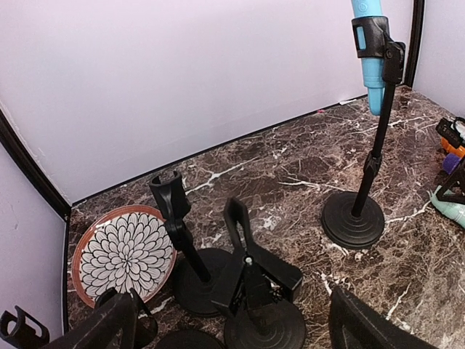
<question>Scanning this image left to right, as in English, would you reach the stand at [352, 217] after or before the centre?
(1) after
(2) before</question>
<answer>1</answer>
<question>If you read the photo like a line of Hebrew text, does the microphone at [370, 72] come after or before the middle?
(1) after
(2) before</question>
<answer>2</answer>
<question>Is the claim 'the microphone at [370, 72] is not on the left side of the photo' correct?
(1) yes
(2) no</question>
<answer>1</answer>
